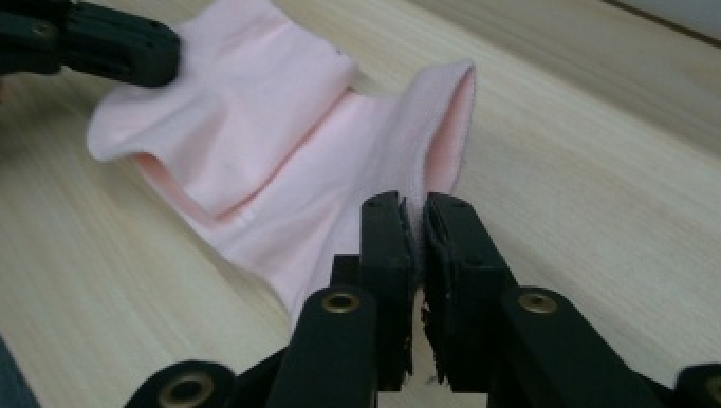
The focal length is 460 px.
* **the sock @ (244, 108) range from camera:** 18.3 centimeters.
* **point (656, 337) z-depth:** 13.0 centimeters.
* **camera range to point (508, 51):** 18.5 centimeters.
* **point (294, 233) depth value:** 16.2 centimeters.
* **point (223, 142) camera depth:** 17.9 centimeters.
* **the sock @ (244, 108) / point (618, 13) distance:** 15.5 centimeters.
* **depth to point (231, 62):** 19.5 centimeters.
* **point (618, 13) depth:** 18.1 centimeters.
